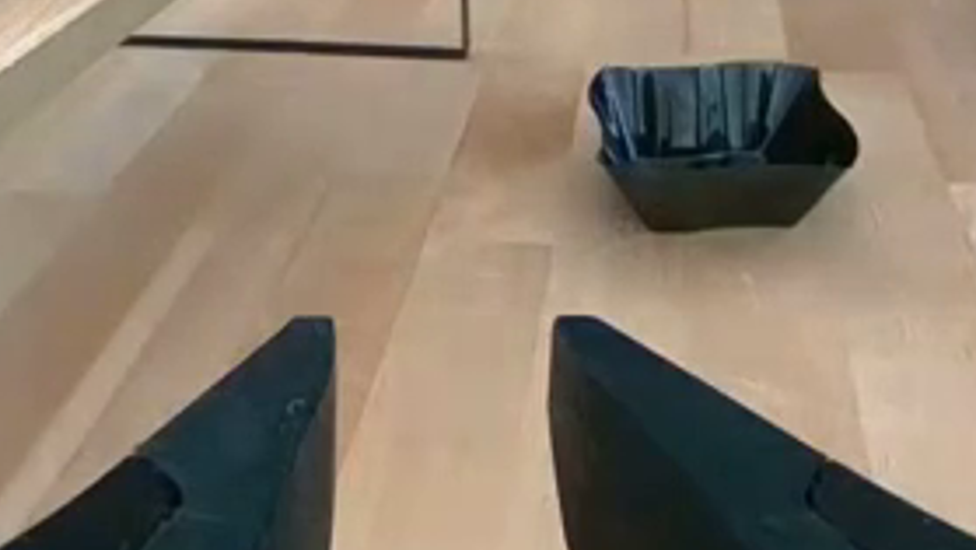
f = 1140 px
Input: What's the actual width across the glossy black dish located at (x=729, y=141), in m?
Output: About 0.087 meters
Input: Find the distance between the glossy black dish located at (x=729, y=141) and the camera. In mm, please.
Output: About 418 millimeters
